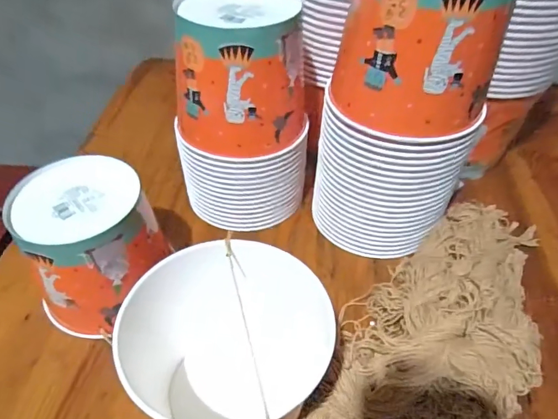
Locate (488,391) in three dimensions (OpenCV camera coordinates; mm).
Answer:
(182, 160, 358)

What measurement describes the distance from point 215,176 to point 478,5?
30.8 centimetres

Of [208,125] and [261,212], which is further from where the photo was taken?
[261,212]

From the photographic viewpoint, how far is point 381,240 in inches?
20.49

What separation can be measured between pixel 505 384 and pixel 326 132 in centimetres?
31.6

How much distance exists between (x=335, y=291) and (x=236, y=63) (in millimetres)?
268

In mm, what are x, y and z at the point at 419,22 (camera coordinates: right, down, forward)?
(111, -146, 369)

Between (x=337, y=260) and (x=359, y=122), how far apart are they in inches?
6.90

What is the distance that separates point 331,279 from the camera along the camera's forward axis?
504mm

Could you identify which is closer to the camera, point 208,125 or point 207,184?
point 208,125

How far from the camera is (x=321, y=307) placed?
322mm

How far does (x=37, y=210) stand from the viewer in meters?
0.405

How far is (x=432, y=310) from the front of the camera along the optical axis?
1.312 feet

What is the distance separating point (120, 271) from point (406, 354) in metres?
0.284

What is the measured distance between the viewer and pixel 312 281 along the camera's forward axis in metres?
0.340

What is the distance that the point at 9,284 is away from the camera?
1.538 ft

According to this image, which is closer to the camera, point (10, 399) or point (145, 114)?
point (10, 399)

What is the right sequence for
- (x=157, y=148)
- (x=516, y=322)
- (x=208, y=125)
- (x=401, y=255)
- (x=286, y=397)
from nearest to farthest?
(x=286, y=397), (x=516, y=322), (x=208, y=125), (x=401, y=255), (x=157, y=148)

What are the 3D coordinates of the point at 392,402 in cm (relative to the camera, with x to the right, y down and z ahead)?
(10.6, 18.1, 37.7)

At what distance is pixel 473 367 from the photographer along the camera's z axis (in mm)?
369

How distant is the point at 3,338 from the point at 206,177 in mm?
296

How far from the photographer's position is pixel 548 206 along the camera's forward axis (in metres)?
0.602

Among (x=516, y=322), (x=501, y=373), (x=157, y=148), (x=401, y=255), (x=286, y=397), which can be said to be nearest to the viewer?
(x=286, y=397)
